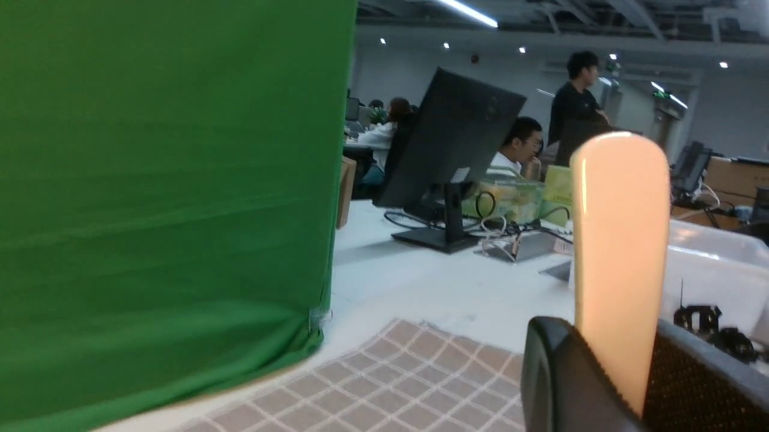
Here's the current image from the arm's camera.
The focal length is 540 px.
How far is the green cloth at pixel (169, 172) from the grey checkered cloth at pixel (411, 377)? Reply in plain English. The Euclidean distance from the green cloth at pixel (169, 172) to the grey checkered cloth at pixel (411, 377) measures 36.9 centimetres.
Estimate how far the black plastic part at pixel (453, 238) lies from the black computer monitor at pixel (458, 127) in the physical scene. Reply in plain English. Measured in 3D, the distance from the black computer monitor at pixel (458, 127) to the black plastic part at pixel (453, 238) is 29.9 centimetres.
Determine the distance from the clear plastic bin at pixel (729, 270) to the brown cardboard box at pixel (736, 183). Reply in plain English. The distance from the clear plastic bin at pixel (729, 270) to the brown cardboard box at pixel (736, 183) is 217.3 centimetres.
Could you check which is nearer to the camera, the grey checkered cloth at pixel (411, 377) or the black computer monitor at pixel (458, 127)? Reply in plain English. In this photo, of the grey checkered cloth at pixel (411, 377) and the black computer monitor at pixel (458, 127), the one closer to the camera is the grey checkered cloth.
